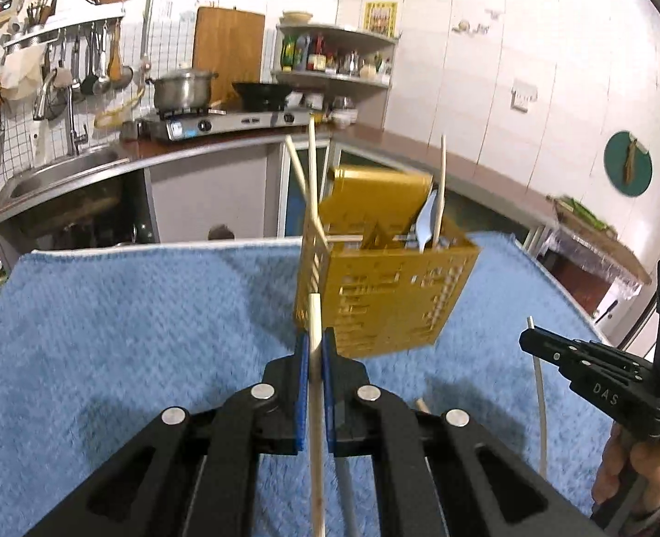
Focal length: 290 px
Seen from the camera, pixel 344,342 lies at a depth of 26 centimeters.
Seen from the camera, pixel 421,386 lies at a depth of 26 centimeters.
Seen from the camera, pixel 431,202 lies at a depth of 28 centimeters.
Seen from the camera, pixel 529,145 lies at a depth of 116 centimeters.
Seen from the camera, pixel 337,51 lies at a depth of 143 centimeters.
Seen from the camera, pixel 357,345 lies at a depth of 27 centimeters.
